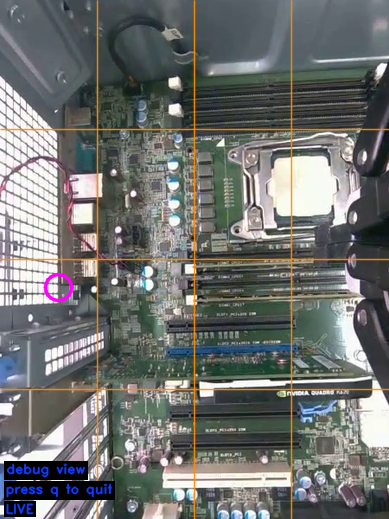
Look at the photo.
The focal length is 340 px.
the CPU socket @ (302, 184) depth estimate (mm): 242
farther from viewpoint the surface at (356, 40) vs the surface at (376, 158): surface at (356, 40)
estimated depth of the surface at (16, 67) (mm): 173
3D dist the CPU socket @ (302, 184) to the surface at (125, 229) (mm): 131
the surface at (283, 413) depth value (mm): 232
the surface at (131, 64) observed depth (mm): 245
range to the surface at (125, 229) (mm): 250
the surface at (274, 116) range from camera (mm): 251
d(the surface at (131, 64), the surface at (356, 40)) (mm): 156
